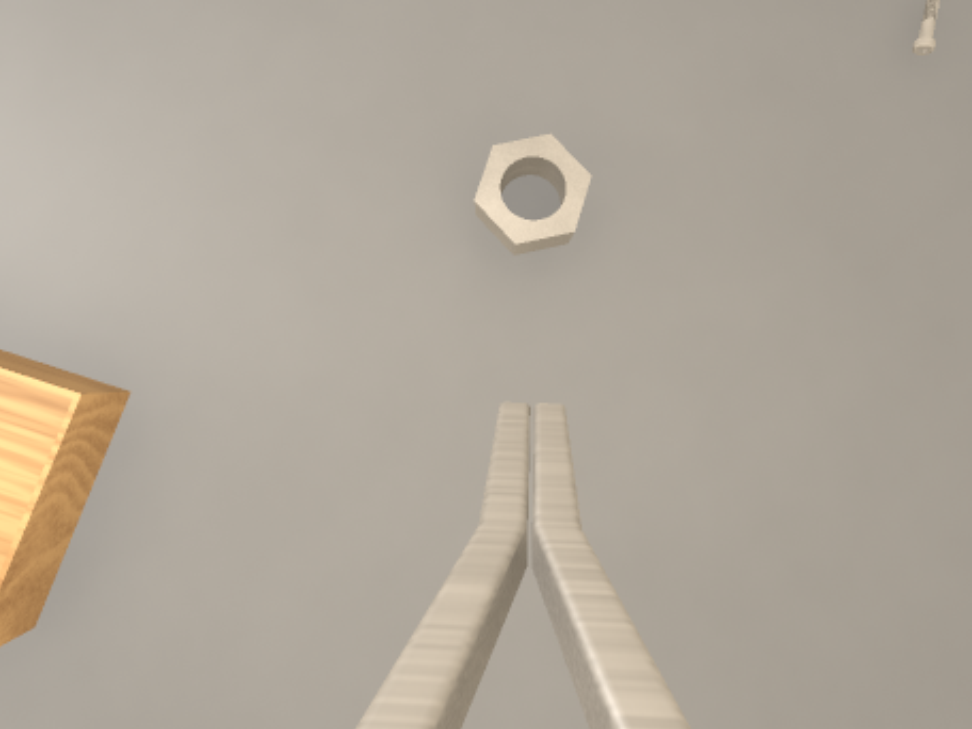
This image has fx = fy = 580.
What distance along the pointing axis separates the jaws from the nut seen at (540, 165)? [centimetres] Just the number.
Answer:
12
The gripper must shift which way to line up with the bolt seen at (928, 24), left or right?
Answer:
right
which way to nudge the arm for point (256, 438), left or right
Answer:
left
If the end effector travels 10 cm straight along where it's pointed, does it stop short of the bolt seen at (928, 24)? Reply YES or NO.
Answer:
YES
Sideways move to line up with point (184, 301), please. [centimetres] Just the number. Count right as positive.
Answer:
-14
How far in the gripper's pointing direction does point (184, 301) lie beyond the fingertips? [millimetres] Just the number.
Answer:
88
